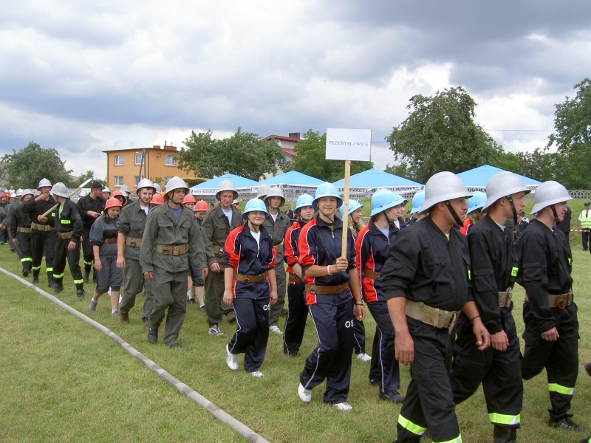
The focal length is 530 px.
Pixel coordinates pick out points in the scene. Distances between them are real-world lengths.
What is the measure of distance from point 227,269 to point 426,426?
9.90ft

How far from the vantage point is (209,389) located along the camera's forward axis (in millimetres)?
5379

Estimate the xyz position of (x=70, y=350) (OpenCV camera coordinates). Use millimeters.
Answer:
(-2773, 1589, 6512)

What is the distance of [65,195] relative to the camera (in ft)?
36.0

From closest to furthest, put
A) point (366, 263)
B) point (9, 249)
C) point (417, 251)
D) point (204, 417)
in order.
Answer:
point (417, 251)
point (204, 417)
point (366, 263)
point (9, 249)

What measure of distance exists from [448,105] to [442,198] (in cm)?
3271

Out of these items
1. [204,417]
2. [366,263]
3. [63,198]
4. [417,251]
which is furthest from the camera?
[63,198]

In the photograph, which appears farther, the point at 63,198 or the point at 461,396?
the point at 63,198

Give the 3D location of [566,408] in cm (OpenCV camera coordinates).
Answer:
(232, 161, 453)

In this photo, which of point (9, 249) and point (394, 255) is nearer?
point (394, 255)

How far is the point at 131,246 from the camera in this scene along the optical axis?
8195 mm

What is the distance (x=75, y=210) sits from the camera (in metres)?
10.8

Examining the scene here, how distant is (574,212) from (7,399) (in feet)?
112

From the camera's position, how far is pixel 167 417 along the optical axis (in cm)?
459

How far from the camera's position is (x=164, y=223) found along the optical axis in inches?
271

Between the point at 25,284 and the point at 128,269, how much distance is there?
4.46m

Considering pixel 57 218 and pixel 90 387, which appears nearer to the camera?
pixel 90 387

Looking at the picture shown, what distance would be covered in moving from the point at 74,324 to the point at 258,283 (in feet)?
11.3

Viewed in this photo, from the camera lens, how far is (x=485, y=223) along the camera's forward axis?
3951 millimetres

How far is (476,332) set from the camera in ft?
12.0

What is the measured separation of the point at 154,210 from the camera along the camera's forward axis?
688 cm

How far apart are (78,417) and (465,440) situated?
329 cm

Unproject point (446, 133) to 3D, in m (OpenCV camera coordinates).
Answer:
(9.95, -5.81, 34.78)
